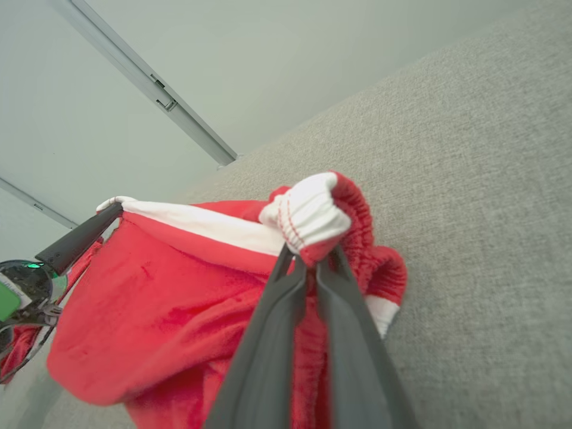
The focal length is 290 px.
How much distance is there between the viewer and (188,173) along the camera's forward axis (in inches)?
33.30

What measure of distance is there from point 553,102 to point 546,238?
0.228ft

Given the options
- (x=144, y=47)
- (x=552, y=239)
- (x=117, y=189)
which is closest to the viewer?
(x=552, y=239)

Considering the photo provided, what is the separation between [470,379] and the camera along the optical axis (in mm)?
83

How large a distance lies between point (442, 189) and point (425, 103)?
0.251ft

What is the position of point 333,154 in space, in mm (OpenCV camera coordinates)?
(34, -43, 209)

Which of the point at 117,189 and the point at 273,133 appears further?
the point at 117,189

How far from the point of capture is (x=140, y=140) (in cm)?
78.8

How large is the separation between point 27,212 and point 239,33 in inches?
46.41

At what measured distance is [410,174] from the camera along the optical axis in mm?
146

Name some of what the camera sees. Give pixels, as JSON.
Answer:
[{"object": "red cloth", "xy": [158, 310]}]

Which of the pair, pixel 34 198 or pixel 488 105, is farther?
pixel 34 198

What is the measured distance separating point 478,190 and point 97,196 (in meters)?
1.180

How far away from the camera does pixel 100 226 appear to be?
0.281 m

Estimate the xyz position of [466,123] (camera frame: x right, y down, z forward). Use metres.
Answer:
(0.091, -0.046, 0.143)

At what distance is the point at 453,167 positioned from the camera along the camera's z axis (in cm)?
13.1

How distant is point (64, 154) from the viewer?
0.908 meters

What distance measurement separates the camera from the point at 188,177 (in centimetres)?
85.2
